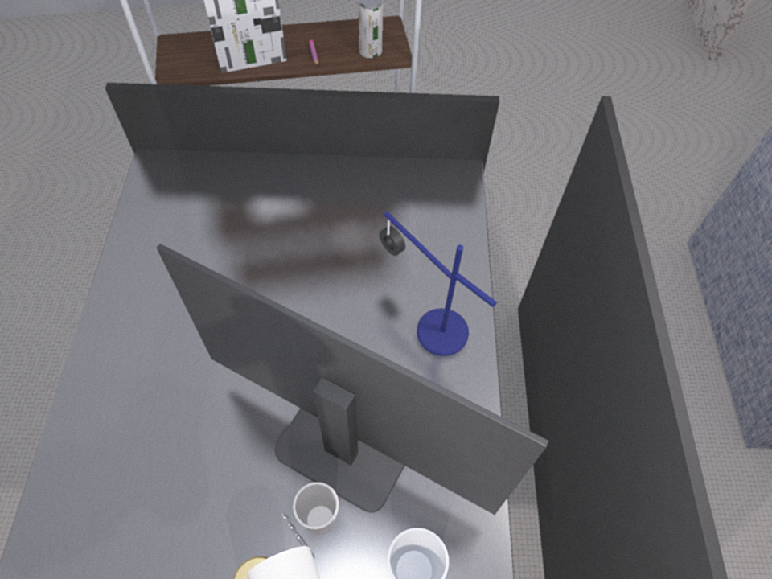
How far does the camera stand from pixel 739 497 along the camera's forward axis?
1.818m

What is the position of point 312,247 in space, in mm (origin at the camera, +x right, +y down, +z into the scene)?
(-161, -92, 1363)

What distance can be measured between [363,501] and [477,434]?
1.237 feet

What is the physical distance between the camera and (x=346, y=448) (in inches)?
40.51

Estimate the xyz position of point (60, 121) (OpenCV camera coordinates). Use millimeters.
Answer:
(-1340, -691, 2571)

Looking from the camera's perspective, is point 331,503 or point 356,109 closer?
point 331,503

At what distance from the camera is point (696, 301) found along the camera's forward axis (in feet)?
7.130

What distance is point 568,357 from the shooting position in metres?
1.543

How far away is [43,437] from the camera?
3.698 ft

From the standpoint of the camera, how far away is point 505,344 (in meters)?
2.067

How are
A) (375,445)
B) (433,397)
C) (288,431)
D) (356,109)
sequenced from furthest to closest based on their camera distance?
(356,109) > (288,431) > (375,445) > (433,397)

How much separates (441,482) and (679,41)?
2759 millimetres

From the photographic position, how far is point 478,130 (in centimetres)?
143.0

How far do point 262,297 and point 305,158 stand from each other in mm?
775

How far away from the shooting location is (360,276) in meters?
1.326

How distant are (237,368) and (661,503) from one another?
740 millimetres
